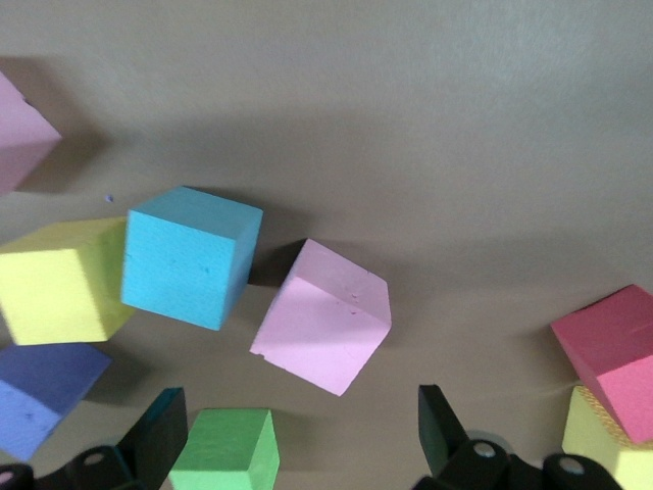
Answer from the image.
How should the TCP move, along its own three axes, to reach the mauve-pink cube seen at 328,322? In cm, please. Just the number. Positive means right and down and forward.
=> +1.1, -1.1, +6.0
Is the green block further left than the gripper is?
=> Yes
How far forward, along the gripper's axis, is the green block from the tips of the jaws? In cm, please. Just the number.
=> 11.1
